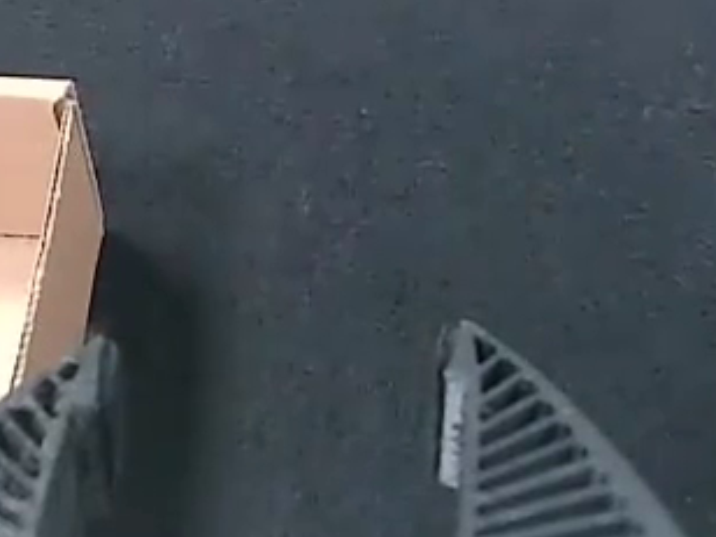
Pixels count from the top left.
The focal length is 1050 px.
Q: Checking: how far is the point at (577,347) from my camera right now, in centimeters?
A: Somewhere near 26 cm.
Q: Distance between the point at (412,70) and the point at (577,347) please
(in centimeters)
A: Best guess: 10 cm.
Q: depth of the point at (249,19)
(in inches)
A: About 12 in from the camera.
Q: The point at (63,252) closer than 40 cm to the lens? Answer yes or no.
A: Yes
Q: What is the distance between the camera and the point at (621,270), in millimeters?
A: Approximately 269 mm.
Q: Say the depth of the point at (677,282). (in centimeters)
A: Maybe 27 cm.
